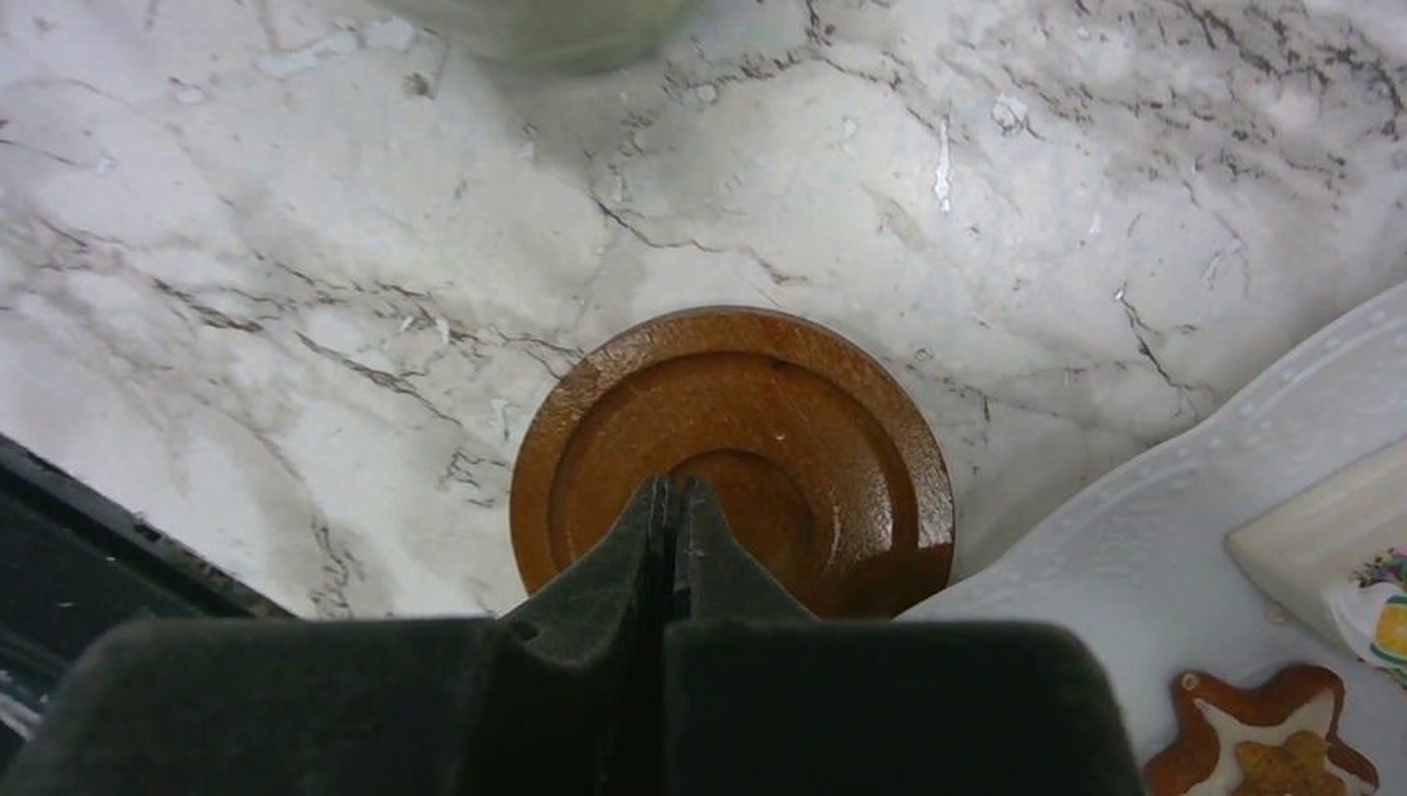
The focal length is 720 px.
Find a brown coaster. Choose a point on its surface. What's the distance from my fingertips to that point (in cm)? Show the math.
Where the fingertips would meet: pixel (681, 494), depth ≈ 14.9 cm
Brown coaster: pixel (830, 415), depth ≈ 17.0 cm
Ahead = object depth − fingertip depth = 17.0 − 14.9 = 2.1 cm
Right of the fingertips ≈ 3.4 cm
Down from the fingertips ≈ -1.6 cm
Total distance = √(ahead² + right² + down²) = √(2.1² + 3.4² + (-1.6)²) = 4.3 cm
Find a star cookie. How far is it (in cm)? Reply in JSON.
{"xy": [1270, 755], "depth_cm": 17.3}
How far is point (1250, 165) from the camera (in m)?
0.156
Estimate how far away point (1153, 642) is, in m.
0.181
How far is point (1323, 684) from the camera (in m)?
0.171
